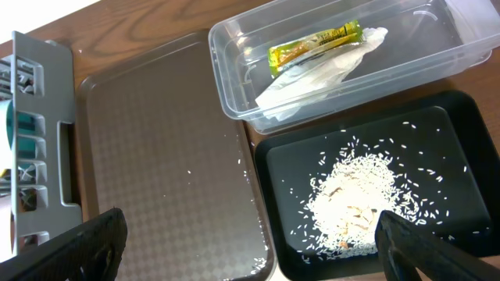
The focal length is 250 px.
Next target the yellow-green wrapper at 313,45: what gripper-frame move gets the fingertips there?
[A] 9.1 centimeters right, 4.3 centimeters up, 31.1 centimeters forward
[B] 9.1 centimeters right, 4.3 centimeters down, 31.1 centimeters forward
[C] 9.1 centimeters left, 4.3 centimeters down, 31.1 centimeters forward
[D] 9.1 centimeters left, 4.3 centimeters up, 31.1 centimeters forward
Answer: [A] 9.1 centimeters right, 4.3 centimeters up, 31.1 centimeters forward
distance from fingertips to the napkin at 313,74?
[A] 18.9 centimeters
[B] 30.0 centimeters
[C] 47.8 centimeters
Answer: [B] 30.0 centimeters
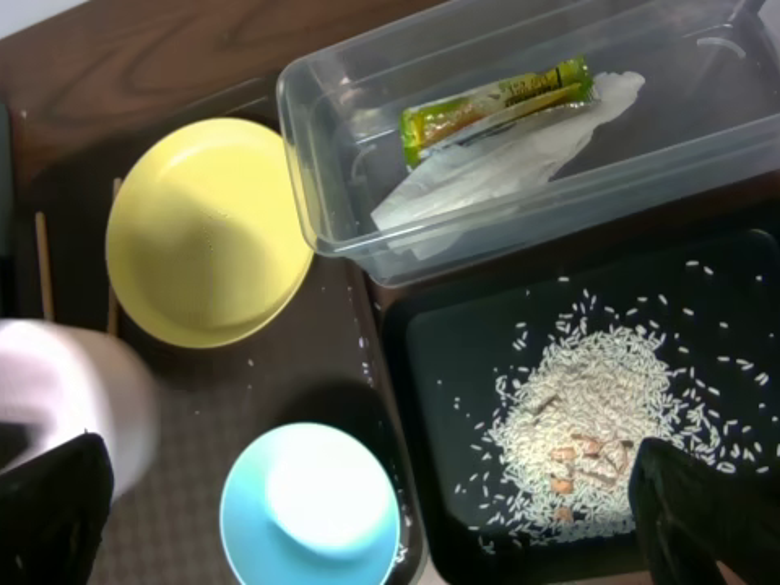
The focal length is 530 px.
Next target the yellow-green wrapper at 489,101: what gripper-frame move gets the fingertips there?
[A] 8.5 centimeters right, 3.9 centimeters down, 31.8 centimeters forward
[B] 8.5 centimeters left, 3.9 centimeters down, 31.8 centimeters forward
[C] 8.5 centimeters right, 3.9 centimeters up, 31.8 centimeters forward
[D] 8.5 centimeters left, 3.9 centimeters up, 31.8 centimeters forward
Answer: [C] 8.5 centimeters right, 3.9 centimeters up, 31.8 centimeters forward
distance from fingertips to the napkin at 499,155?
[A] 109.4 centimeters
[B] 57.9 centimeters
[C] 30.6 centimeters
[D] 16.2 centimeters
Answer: [C] 30.6 centimeters
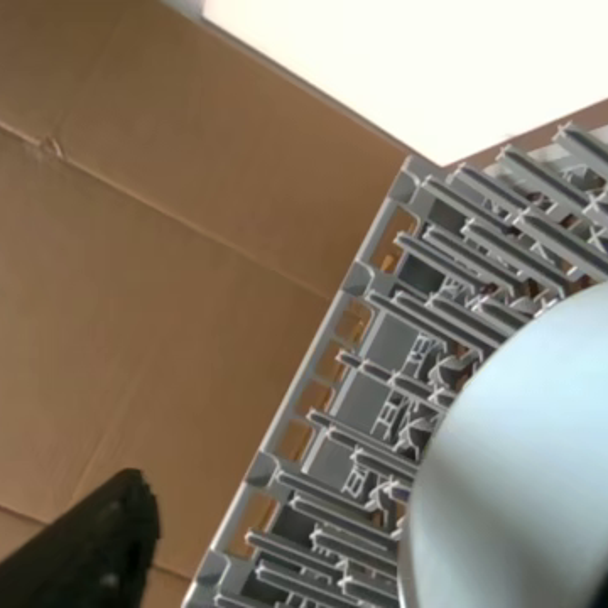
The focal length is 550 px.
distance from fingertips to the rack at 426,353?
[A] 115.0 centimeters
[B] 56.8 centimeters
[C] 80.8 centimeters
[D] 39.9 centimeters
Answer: [D] 39.9 centimeters
